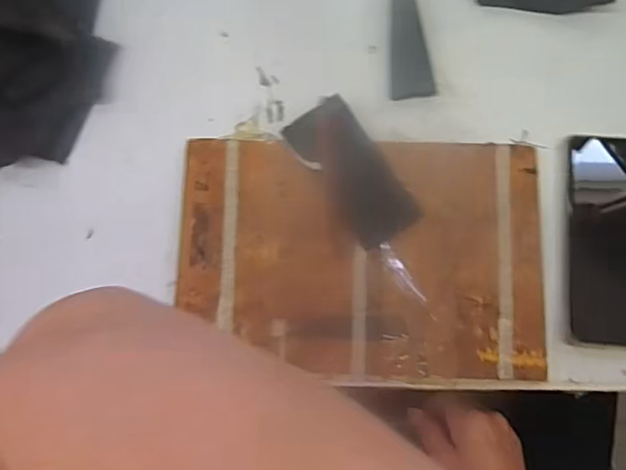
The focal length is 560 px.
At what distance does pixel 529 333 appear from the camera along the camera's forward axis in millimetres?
410

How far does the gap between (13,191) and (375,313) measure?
306 millimetres

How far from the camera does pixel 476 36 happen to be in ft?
1.528

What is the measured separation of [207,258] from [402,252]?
0.147 meters

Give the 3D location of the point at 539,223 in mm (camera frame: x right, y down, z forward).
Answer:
(171, -9, 425)

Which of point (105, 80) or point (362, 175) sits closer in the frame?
point (362, 175)

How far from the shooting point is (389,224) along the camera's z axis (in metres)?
0.422

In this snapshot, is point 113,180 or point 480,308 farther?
point 113,180

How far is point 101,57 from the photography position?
0.473m

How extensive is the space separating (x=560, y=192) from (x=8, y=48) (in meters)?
0.449

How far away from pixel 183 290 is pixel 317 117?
0.554ft

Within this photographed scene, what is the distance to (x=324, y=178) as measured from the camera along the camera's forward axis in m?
0.433

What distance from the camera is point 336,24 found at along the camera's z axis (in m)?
0.488

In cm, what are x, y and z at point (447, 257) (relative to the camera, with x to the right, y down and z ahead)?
(10.1, 1.7, 42.0)

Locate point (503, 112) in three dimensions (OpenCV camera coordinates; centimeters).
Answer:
(15.1, -9.7, 44.6)

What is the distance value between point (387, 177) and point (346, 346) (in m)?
0.131

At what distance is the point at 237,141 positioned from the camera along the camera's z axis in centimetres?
44.4

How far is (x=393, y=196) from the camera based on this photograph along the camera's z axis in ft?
1.399

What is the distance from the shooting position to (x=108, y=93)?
473 millimetres

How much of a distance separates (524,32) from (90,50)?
36.1 centimetres

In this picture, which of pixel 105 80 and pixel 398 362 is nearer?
pixel 398 362
